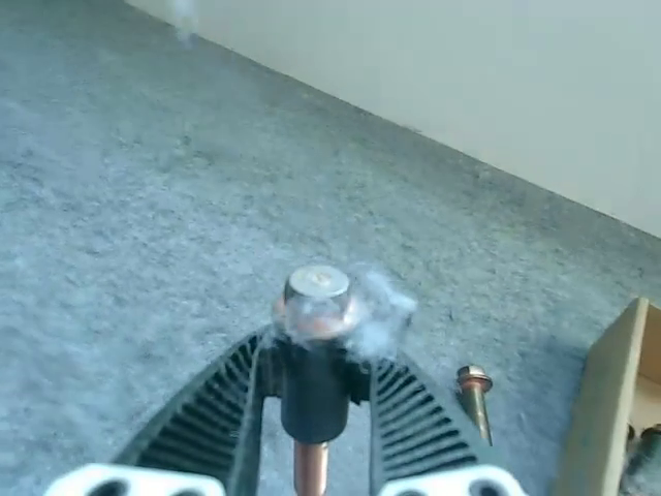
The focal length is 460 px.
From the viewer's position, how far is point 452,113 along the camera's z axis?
0.449 m

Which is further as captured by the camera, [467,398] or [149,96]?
[149,96]

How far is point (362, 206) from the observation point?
0.362 metres

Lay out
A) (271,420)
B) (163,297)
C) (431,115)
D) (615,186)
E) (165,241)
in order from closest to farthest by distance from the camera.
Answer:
(271,420)
(163,297)
(165,241)
(615,186)
(431,115)

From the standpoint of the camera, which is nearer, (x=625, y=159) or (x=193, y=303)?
(x=193, y=303)

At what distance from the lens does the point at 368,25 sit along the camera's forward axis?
450 millimetres

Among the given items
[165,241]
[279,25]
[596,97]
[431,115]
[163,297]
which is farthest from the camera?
[279,25]

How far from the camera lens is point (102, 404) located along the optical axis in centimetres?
20.8

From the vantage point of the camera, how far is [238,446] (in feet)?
0.271

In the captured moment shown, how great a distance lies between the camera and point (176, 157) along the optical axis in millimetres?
363

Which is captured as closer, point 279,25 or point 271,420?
point 271,420

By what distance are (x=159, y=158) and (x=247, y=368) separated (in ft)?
0.977

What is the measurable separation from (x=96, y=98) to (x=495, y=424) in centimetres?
40.4

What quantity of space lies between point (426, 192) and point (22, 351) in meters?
0.299

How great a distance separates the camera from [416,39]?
433 mm

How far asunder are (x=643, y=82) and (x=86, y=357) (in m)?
0.421

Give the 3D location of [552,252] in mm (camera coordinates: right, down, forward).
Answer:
(163, 3, 364)

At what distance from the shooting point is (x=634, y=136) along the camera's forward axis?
38.1 centimetres

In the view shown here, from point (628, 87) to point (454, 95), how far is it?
14.1cm

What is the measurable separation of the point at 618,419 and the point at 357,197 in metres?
0.232

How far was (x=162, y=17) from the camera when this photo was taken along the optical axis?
57.8cm

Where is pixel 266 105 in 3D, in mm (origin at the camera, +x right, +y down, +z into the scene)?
(-74, -140, 459)

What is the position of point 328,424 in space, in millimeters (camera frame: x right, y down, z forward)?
(-3, 43, 115)
